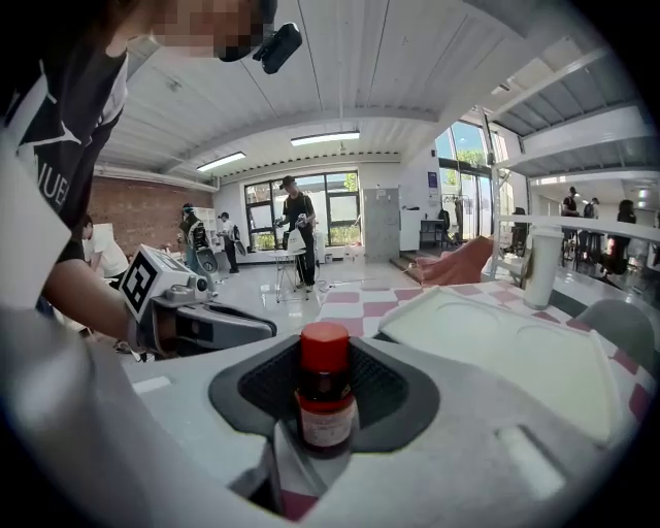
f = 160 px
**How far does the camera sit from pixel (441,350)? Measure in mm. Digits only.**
107

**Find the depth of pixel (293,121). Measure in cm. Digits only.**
200.9

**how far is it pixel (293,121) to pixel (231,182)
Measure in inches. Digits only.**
127.3

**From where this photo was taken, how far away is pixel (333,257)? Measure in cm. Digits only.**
429.6

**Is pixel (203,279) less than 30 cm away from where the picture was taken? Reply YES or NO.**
YES

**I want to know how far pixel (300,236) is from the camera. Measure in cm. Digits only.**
225.5

